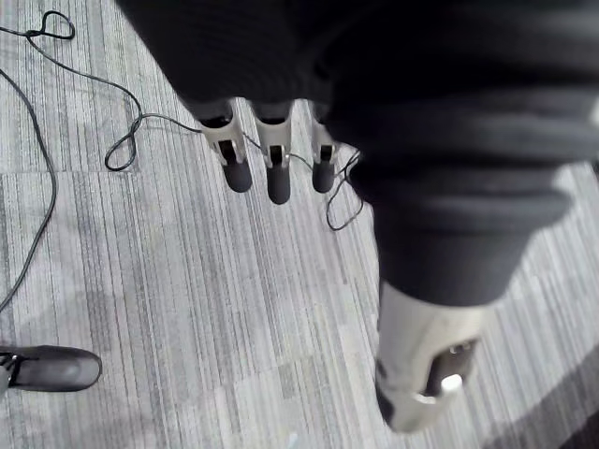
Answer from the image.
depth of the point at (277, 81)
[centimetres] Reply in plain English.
It's about 7.2 centimetres away.
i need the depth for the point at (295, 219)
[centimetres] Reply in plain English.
73.2 centimetres.
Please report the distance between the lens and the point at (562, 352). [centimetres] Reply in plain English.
119.6 centimetres, roughly.
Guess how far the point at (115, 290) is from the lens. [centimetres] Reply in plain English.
About 51.9 centimetres.
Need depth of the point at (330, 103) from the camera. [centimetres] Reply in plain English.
It's 6.4 centimetres away.
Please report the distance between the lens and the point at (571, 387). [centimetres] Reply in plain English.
It's about 117.2 centimetres away.
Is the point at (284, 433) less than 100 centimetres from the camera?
yes
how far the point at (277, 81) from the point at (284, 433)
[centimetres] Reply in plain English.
Just about 69.6 centimetres.
